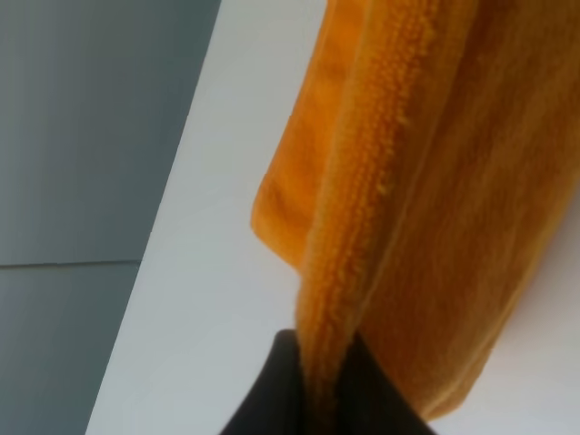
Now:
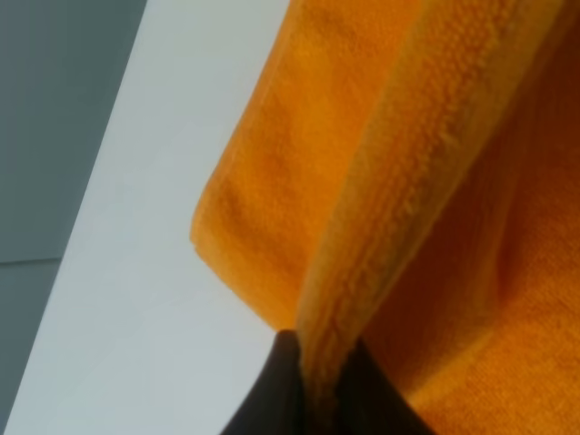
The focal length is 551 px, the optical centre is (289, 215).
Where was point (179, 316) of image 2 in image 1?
[241, 267]
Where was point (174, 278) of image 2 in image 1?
[237, 241]
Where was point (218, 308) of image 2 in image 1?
[269, 258]
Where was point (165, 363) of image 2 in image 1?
[232, 303]
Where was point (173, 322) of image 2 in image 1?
[237, 273]
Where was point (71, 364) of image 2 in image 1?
[160, 315]
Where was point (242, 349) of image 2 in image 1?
[286, 284]
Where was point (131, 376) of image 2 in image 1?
[206, 317]
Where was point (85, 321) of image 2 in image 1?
[171, 282]
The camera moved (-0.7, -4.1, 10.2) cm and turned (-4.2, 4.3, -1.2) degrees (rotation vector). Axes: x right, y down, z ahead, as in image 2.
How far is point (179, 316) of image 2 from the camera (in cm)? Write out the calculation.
Match in image 1: (241, 267)
Lens distortion: small
Corrected for the turn = (241, 267) rotated by (4.2, -4.3, 1.2) degrees = (199, 225)
Shift in y = 225 - 316 = -91 px
Pixels from centre = 225 - 215 = 10 px
Depth = (focal length * move down - pixels from centre * move ahead) / shift = (551 * (-4.1) - 10 * 10.2) / (-91) = (-2259.1 - 102) / (-91) = -2361.1 / (-91) = 25.9 cm
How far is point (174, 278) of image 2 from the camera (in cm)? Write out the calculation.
Match in image 1: (237, 241)
Lens distortion: small
Corrected for the turn = (237, 241) rotated by (4.2, -4.3, 1.2) degrees = (195, 199)
Shift in y = 199 - 278 = -79 px
Pixels from centre = 199 - 215 = -16 px
Depth = (focal length * move down - pixels from centre * move ahead) / shift = (551 * (-4.1) - (-16) * 10.2) / (-79) = (-2259.1 - (-163.2)) / (-79) = -2095.9 / (-79) = 26.5 cm
